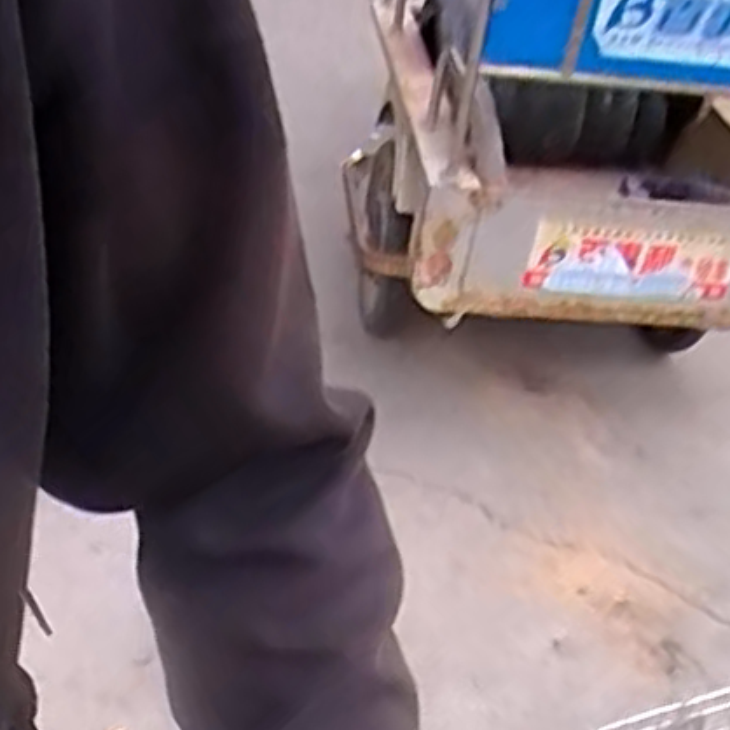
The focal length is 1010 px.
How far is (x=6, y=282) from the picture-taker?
24.7 centimetres

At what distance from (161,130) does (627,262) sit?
184.4 centimetres

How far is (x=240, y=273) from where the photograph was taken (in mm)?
324

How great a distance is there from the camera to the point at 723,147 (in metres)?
2.208

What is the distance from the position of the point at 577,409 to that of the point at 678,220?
1.481 ft

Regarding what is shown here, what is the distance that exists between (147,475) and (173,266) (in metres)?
0.087

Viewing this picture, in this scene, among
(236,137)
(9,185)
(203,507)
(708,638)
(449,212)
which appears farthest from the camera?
(449,212)

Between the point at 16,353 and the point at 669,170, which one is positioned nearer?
the point at 16,353

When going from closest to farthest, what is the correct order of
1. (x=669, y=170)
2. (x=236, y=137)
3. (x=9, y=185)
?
1. (x=9, y=185)
2. (x=236, y=137)
3. (x=669, y=170)

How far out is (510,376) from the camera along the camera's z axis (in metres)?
2.562

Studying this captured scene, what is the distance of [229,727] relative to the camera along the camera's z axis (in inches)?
14.55

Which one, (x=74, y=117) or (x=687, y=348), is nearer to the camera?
(x=74, y=117)

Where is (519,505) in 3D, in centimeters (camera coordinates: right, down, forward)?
(33.3, 31.0, 219.8)

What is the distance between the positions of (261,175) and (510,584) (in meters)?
1.714

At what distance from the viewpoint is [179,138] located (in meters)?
0.308

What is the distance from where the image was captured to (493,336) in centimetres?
281.9

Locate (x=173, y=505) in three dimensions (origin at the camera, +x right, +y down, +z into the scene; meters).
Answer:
(-0.070, 0.052, 0.364)

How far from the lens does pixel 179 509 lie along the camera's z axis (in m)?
0.363

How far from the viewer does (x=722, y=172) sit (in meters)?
2.244

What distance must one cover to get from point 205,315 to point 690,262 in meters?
1.921

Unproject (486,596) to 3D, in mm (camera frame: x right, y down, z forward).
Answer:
(238, 455, 1951)

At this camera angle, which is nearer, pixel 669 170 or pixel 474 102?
pixel 474 102

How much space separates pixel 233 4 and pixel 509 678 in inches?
65.58
